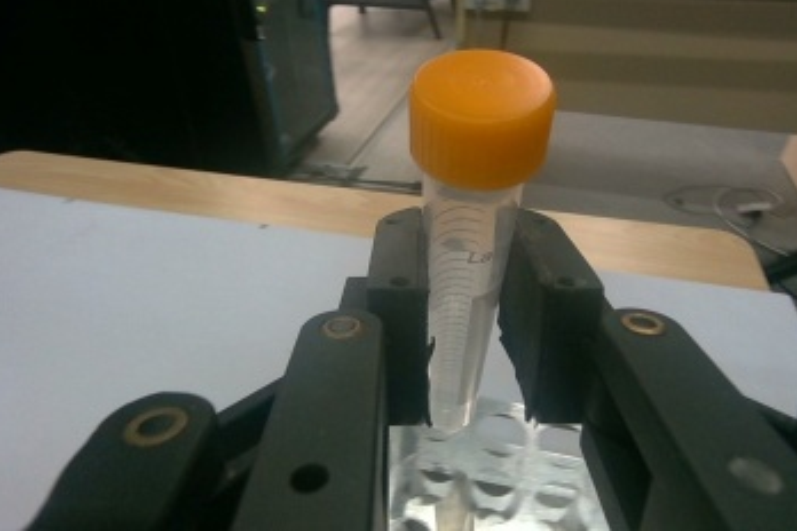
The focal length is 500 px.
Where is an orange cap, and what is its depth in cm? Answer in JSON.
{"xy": [479, 97], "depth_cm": 6.0}
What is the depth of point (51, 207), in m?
0.447
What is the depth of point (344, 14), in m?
3.759
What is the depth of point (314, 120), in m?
1.927
